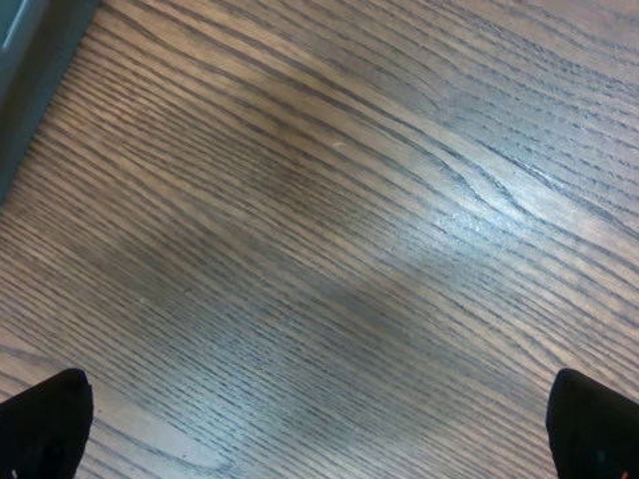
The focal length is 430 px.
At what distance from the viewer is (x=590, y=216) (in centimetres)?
16.1

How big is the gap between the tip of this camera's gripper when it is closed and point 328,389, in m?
0.09

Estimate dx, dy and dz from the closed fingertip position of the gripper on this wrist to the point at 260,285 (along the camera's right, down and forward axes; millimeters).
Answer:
(-22, -15, 79)

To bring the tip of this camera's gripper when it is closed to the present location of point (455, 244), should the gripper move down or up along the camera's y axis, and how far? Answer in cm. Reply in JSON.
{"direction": "up", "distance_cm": 3.2}

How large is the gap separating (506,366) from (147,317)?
147mm

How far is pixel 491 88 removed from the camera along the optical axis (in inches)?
6.27

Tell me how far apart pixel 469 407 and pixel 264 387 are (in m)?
0.08

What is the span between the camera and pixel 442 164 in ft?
0.54

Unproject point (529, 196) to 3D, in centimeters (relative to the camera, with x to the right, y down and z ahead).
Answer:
(7.8, -1.6, 16.2)

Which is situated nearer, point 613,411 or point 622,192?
point 613,411

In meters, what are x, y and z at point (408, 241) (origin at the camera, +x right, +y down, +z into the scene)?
(0.034, 0.001, 0.168)

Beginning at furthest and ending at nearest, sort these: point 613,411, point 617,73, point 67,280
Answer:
1. point 67,280
2. point 617,73
3. point 613,411

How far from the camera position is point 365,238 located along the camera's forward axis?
0.17 metres

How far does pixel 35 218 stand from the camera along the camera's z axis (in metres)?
0.18

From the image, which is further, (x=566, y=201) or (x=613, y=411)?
(x=566, y=201)

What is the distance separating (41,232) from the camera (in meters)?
0.18

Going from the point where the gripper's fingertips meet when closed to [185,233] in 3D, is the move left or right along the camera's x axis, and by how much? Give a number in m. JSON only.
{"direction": "left", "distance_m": 0.052}

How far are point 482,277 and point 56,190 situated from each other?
17.6cm

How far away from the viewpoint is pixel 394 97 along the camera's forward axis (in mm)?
162

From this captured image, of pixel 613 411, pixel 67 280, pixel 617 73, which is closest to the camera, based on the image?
pixel 613 411

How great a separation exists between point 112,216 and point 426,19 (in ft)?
0.47

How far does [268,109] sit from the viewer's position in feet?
0.55

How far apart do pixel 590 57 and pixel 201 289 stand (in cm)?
17.1

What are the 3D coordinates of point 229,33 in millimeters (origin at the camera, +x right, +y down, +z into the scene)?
(-35, -79, 165)

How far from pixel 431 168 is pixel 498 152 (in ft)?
0.08

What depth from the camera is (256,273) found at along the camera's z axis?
6.84 inches

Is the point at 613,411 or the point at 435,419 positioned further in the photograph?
the point at 435,419
